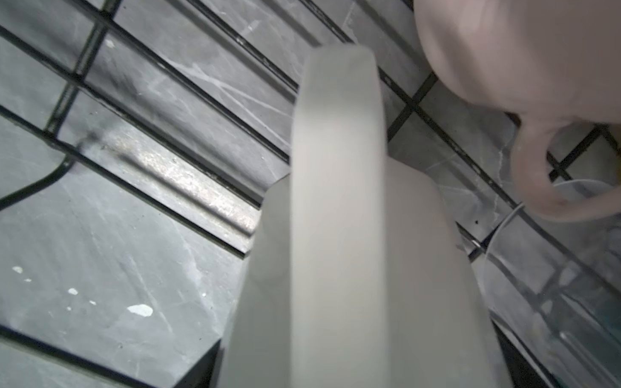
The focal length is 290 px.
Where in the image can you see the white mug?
(339, 294)

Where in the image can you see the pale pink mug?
(569,29)

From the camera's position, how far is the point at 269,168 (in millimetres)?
155

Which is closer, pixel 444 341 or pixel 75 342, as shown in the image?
pixel 444 341

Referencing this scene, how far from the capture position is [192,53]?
0.137m

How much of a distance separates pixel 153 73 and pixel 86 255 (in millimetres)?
103

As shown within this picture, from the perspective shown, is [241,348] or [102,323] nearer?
[241,348]

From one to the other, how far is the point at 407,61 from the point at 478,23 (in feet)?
0.215

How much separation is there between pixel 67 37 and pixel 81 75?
14mm

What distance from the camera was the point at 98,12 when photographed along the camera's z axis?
0.134m

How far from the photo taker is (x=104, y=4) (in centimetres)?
13.2

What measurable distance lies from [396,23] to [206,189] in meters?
0.122

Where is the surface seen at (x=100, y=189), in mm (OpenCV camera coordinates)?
(-103, -2, 164)

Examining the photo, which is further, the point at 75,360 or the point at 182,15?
the point at 75,360

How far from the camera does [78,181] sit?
16.3 cm

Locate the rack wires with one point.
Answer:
(103, 21)

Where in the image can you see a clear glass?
(614, 294)

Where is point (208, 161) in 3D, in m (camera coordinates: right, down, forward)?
(-0.050, -0.016, 0.156)

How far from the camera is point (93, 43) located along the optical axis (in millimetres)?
139

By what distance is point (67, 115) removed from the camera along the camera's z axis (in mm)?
151

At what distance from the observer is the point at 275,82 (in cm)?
13.9
